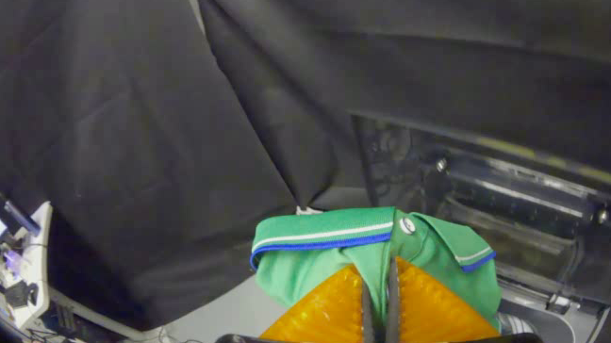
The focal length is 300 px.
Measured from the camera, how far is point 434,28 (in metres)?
0.433

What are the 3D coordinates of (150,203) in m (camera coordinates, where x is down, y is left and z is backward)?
(0.139, 0.561, -0.970)

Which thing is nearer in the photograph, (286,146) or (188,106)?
(188,106)

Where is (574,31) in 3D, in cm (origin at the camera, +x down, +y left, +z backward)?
(-22.8, -37.3, -25.8)

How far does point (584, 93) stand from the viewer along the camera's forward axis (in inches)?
12.44

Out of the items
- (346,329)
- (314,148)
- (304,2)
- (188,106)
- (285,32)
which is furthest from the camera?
(314,148)

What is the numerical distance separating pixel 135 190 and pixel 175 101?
37.3 cm

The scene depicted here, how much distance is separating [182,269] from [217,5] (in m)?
1.117

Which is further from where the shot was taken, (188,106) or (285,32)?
(188,106)

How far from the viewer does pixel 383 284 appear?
0.368ft

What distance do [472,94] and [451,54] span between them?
0.102 metres

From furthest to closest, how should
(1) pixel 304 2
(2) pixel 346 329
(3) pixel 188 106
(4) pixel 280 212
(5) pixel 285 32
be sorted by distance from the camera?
(4) pixel 280 212
(3) pixel 188 106
(5) pixel 285 32
(1) pixel 304 2
(2) pixel 346 329

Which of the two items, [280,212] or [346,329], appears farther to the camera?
[280,212]

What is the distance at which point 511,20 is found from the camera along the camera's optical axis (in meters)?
0.323

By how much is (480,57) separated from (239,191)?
3.139 feet

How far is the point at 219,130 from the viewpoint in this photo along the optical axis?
97.5 cm

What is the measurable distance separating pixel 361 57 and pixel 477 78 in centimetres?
25.6

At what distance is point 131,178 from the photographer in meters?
0.894

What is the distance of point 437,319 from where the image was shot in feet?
0.272

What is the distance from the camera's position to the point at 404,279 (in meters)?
0.112

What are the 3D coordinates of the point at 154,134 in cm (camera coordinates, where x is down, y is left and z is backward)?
(-11.5, 48.9, -86.9)

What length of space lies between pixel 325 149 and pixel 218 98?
41.3cm

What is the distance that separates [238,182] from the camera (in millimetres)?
1118
